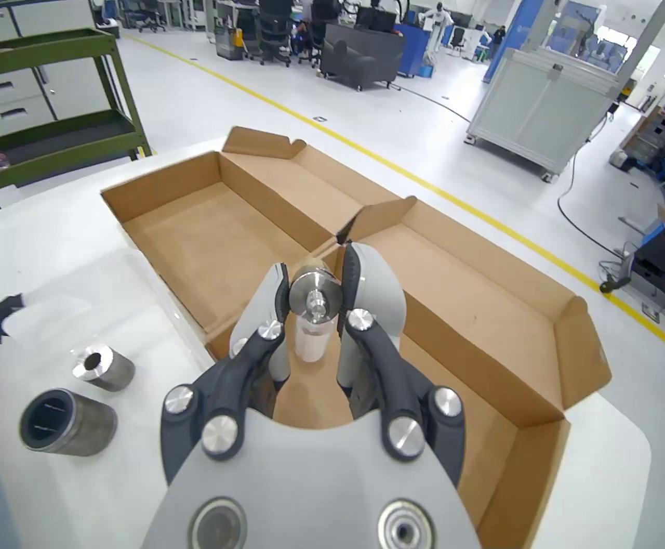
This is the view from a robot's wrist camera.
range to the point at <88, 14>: 43.2 in.
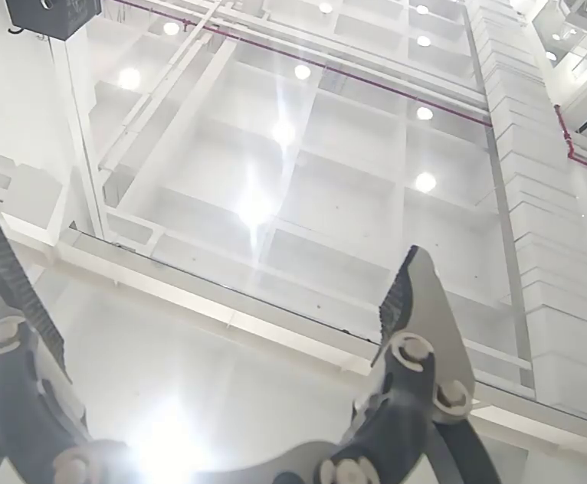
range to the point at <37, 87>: 64.4 in.
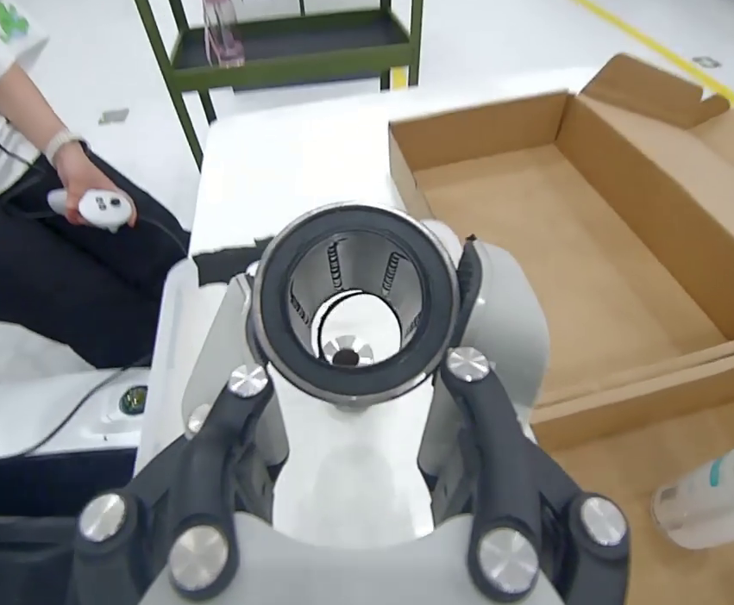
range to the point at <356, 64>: 41.0 in.
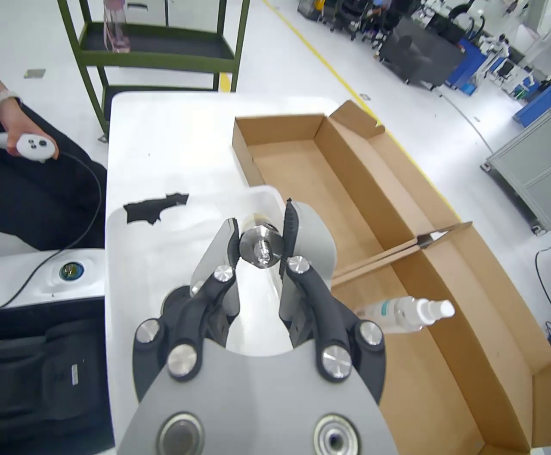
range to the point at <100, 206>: 21.3 in.
